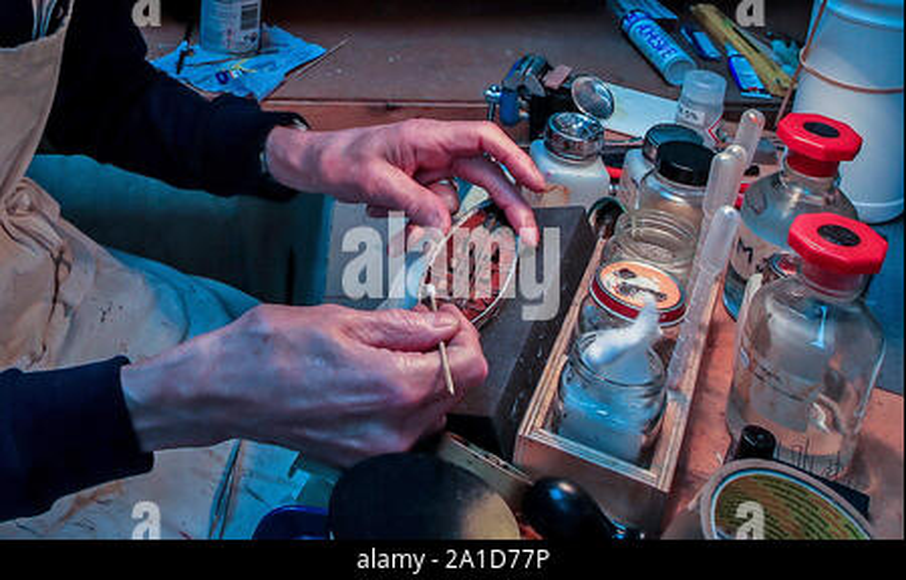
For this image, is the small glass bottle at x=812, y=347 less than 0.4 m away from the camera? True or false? False.
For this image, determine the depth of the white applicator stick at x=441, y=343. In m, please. 0.626 m or so.
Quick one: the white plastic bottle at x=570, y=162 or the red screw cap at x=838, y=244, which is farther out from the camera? Probably the white plastic bottle.
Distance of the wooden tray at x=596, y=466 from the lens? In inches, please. The wooden tray at x=596, y=466 sits about 23.8 in away.
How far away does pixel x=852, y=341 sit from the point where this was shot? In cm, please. Estimated at 61.6 cm.
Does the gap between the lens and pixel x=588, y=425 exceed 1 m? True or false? False.
